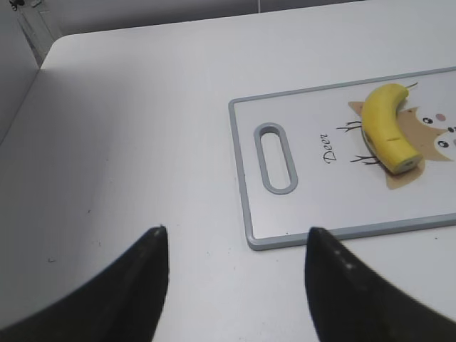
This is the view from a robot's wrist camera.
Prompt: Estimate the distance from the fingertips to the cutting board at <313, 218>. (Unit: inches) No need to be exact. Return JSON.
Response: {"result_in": 10}

